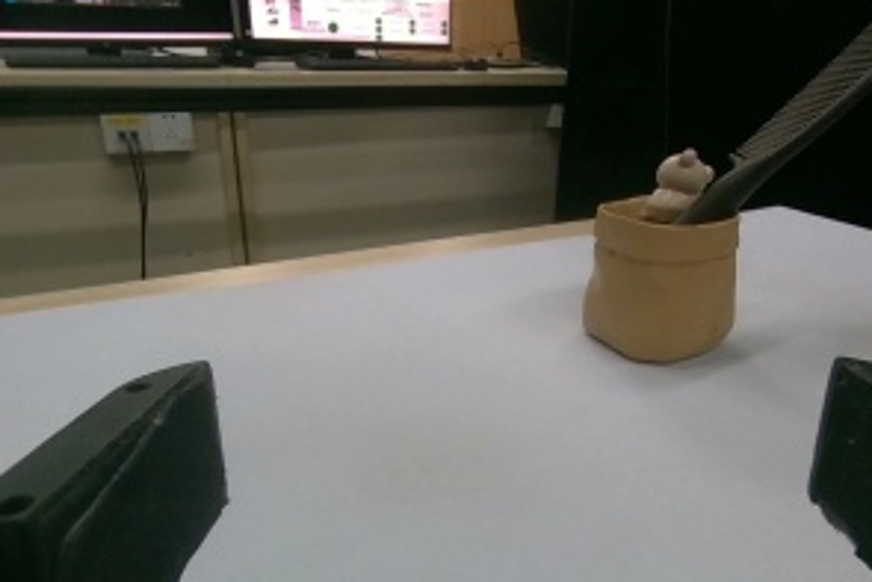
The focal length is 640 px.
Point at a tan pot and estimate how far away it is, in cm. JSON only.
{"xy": [657, 302], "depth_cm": 33.3}
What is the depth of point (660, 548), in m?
0.23
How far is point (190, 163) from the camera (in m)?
1.37
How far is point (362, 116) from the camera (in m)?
1.49
